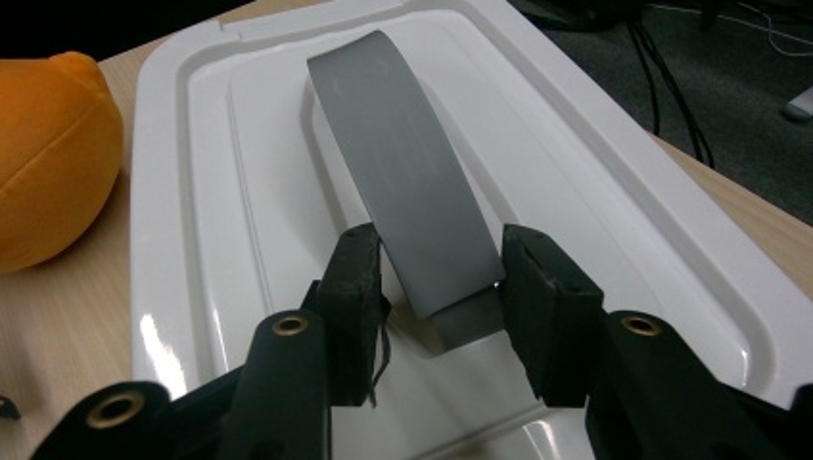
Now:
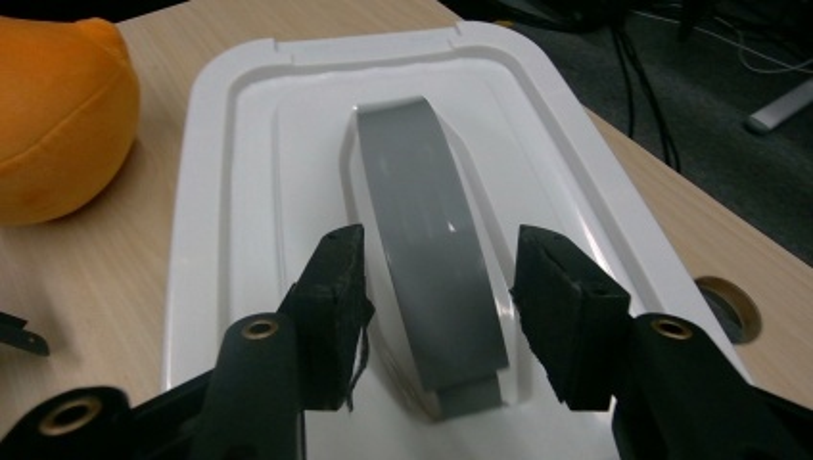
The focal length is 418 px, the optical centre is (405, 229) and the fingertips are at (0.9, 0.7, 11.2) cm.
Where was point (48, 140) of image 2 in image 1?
[14, 184]
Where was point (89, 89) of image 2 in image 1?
[58, 126]
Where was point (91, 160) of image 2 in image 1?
[65, 201]
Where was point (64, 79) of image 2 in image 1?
[30, 118]
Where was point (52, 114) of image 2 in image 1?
[17, 155]
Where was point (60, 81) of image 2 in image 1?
[26, 120]
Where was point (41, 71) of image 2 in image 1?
[4, 111]
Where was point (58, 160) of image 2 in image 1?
[26, 204]
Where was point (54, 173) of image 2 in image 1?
[22, 219]
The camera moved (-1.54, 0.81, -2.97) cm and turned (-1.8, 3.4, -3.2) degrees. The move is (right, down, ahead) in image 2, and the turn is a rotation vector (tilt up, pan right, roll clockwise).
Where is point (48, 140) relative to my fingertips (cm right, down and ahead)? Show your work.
Same point in image 1: (14, 184)
Lens distortion: small
Corrected for the turn = (14, 184) rotated by (1.8, -3.4, 3.2) degrees = (-34, 144)
Shift in x = -34 − 48 = -82 px
Pixels from centre = -34 − 405 = -439 px
Depth = (focal length × move right − pixels from centre × move ahead) ÷ shift = (418 × (-1.54) − (-439) × (-2.97)) ÷ (-82) = (-643.72 − 1303.83) ÷ (-82) = -1947.55 ÷ (-82) = 23.8 cm
Right of the camera ≈ -20.5 cm
Down from the camera ≈ -5.1 cm
Offset = (right, down, depth) − fingertips = (-20.5, -5.1, 23.8) − (0.9, 0.7, 11.2) = (-21.4, -5.8, 12.6) cm
Between the fingers? no
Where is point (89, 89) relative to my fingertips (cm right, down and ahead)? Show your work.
Same point in image 1: (58, 126)
Lens distortion: small
Corrected for the turn = (58, 126) rotated by (1.8, -3.4, 3.2) degrees = (18, 85)
Shift in x = 18 − 89 = -71 px
Pixels from centre = 18 − 405 = -387 px
Depth = (focal length × move right − pixels from centre × move ahead) ÷ shift = (418 × (-1.54) − (-387) × (-2.97)) ÷ (-71) = (-643.72 − 1149.39) ÷ (-71) = -1793.11 ÷ (-71) = 25.3 cm
Right of the camera ≈ -19.4 cm
Down from the camera ≈ -8.6 cm
Offset = (right, down, depth) − fingertips = (-19.4, -8.6, 25.3) − (0.9, 0.7, 11.2) = (-20.3, -9.3, 14.1) cm
Between the fingers? no
